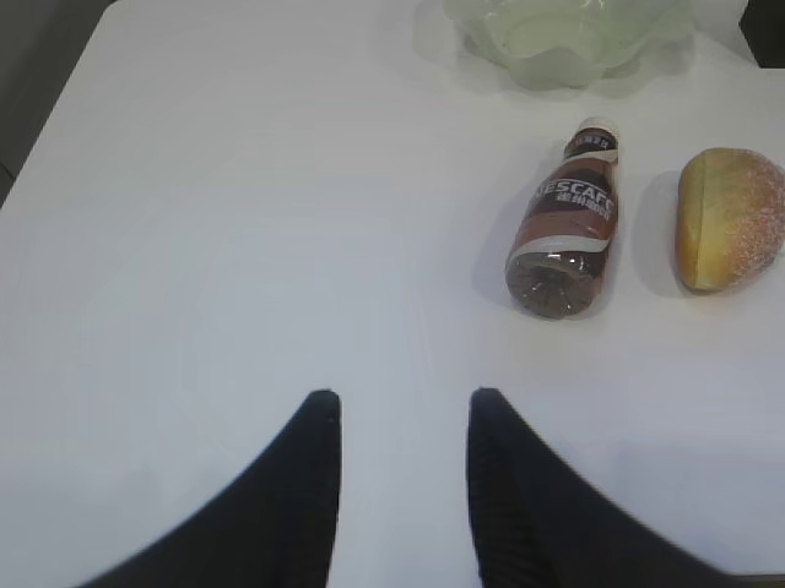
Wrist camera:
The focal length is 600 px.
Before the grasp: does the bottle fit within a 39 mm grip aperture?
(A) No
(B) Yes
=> A
